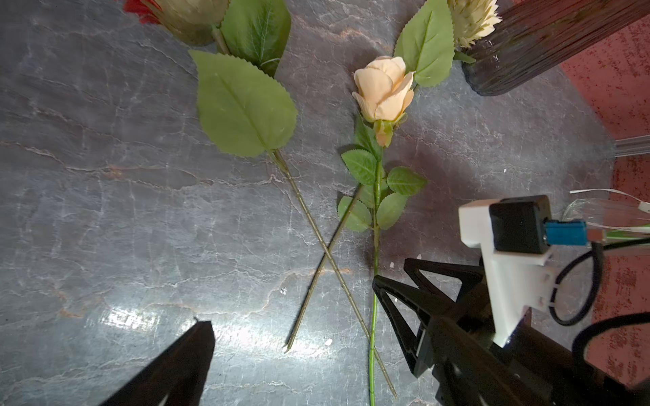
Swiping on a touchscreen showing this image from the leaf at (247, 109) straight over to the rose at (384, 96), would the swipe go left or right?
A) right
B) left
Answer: A)
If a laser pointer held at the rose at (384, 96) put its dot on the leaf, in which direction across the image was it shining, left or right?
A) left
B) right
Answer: A)
